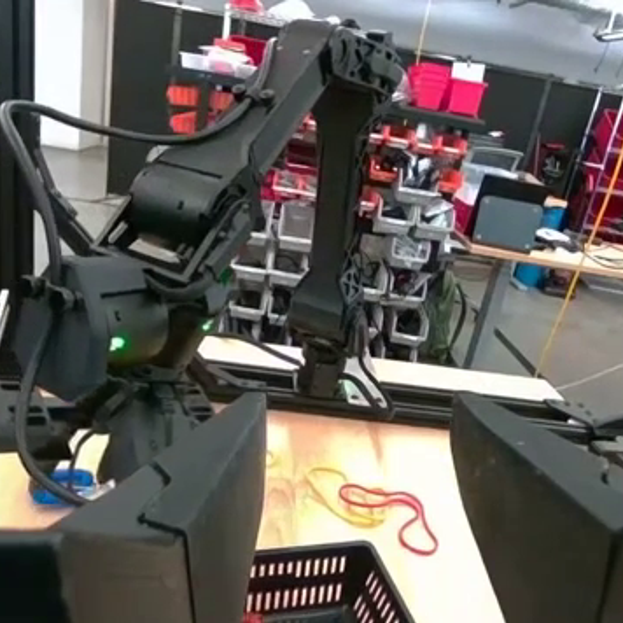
**Vertically, in the gripper's view, how far is the black basket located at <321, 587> from the jaws' center line in m? Digits only. Use signs: + is up.**
-0.275

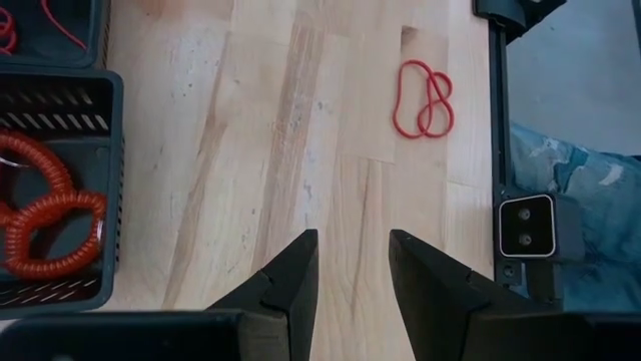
**Vertically, in the gripper's view, how far is the black basket located at <61, 104> from the jaws' center line in m? Digits only. Count up as positive.**
0.036

